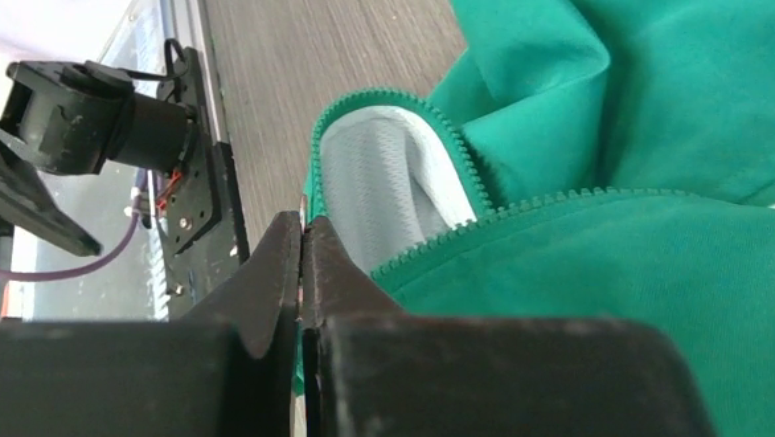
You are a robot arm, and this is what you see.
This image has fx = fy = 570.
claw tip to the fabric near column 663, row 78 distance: 12.5 cm.
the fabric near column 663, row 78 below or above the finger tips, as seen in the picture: Above.
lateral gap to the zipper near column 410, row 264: 3.0 cm to the right.
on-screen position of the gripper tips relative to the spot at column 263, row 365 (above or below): Above.
